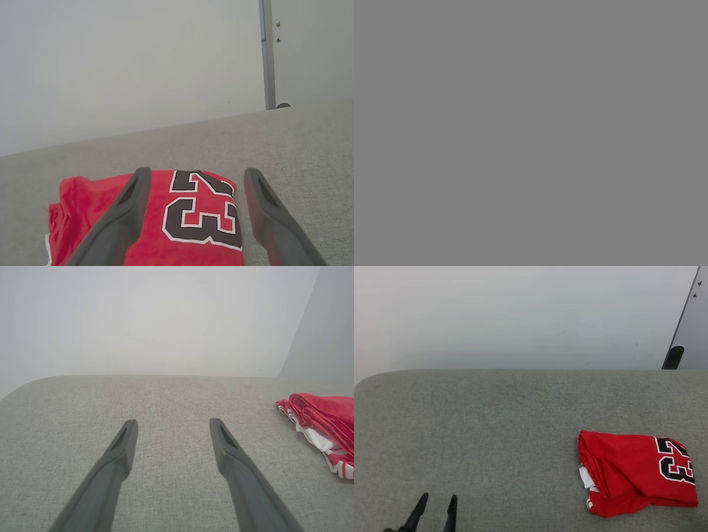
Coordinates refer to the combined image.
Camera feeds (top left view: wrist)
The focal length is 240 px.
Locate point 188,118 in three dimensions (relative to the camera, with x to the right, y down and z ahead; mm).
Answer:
(35, -42, 697)

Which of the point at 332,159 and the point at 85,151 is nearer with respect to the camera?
the point at 332,159

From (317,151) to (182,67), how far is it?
40.9 centimetres

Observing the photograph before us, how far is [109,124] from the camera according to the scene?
74.6 cm

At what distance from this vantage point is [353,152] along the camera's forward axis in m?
0.29

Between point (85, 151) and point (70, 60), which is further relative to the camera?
point (70, 60)

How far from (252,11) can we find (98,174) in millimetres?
478

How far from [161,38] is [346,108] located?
43.6cm

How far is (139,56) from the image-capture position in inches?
24.55

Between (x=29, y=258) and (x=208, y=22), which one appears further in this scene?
(x=208, y=22)

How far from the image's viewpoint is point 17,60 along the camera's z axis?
2.220 feet

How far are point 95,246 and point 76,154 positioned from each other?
0.45 meters

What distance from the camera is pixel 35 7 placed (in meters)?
0.59

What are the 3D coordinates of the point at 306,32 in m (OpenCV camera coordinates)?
(0.349, -0.271, 0.608)

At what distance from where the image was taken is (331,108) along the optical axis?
15.79 inches

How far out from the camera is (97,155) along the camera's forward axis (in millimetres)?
453

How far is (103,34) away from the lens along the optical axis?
1.996ft
